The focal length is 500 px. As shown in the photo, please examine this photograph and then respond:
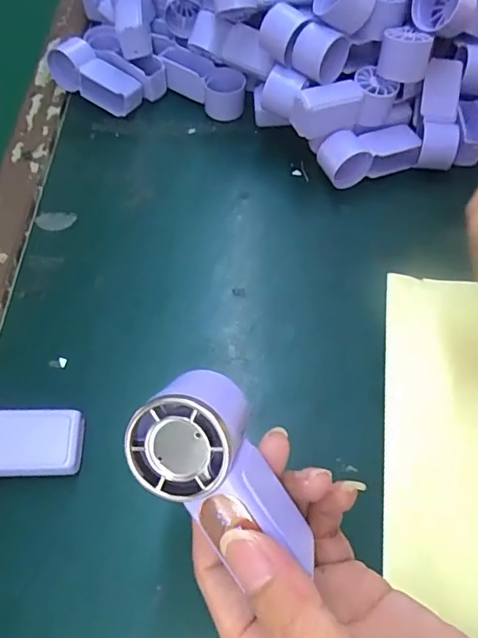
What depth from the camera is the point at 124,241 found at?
414 millimetres

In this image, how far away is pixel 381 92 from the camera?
1.356ft

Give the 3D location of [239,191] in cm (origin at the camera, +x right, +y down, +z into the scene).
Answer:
(0.0, -11.4, 44.7)

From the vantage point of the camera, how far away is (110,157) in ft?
1.523

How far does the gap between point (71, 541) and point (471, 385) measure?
300mm

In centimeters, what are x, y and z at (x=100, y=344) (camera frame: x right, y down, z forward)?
(-10.3, 1.9, 37.2)

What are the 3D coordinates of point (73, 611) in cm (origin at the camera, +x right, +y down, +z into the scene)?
(-9.8, 17.3, 29.5)

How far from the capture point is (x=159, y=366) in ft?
1.192

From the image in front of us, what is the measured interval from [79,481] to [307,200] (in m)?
0.289

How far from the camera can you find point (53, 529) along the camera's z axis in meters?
0.312

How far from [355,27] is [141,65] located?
206 millimetres

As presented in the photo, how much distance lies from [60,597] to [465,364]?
319mm

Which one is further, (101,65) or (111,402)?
(101,65)

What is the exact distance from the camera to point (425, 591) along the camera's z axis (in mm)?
321

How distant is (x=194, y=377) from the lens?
21.3 centimetres

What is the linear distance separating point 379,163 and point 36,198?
30.1cm

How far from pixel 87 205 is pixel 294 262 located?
18.5cm

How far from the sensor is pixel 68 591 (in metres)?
0.300

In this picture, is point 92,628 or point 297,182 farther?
point 297,182

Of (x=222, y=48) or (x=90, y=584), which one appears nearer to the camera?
(x=90, y=584)

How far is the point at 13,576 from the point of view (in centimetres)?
29.9

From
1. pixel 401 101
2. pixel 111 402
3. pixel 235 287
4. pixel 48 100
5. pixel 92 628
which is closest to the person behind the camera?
pixel 92 628

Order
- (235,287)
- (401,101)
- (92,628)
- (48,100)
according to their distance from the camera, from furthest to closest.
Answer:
(48,100) > (401,101) > (235,287) > (92,628)
